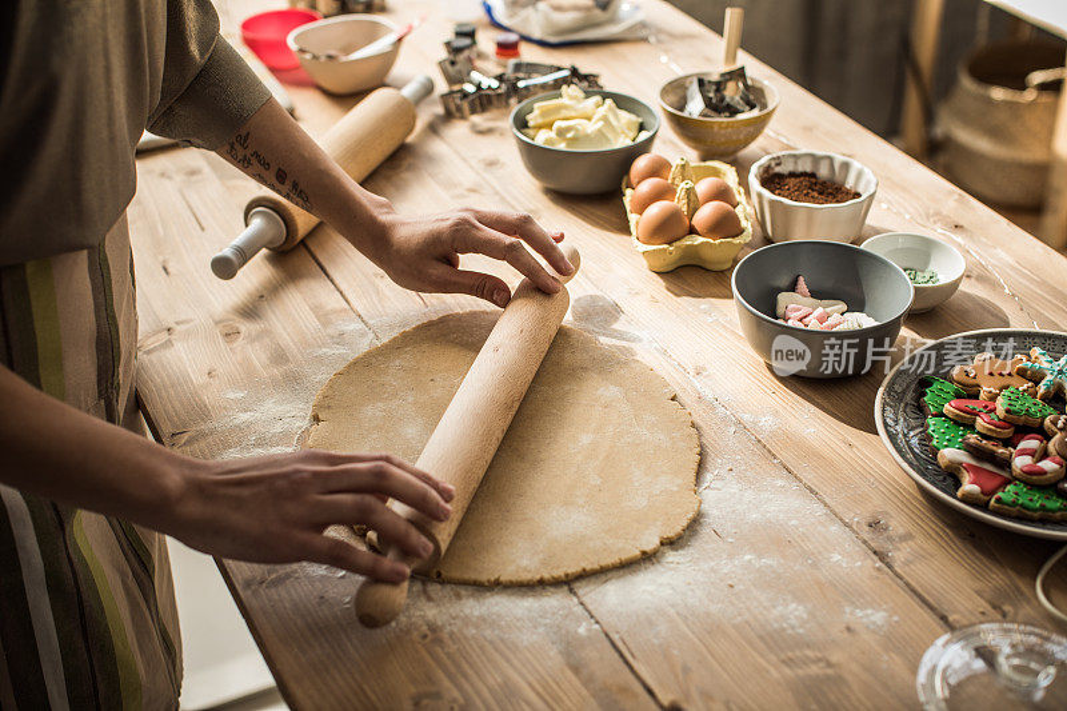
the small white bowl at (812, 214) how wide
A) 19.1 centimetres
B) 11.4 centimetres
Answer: B) 11.4 centimetres
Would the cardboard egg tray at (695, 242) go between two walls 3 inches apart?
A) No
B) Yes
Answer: A) No
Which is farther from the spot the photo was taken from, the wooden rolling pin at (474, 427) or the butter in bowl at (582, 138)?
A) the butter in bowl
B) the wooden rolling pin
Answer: A) the butter in bowl
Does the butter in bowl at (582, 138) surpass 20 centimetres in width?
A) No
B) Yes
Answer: A) No
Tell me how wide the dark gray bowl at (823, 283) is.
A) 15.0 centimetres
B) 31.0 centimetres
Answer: A) 15.0 centimetres
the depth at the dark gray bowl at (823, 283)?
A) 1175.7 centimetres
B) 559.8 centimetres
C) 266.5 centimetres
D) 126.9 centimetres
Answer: D) 126.9 centimetres
